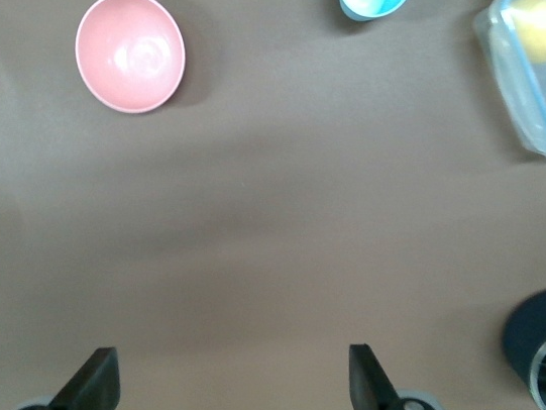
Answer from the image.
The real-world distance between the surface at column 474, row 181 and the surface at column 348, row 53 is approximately 24 cm.
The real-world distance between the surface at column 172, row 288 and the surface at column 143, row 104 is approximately 28 cm.
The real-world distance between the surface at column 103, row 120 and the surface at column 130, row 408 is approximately 49 cm.
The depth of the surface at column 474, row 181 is 53 cm.
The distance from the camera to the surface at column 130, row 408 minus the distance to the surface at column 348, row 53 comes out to 17 cm.
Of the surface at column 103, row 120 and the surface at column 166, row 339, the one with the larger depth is the surface at column 166, row 339.
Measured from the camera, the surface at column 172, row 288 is 60 cm away.
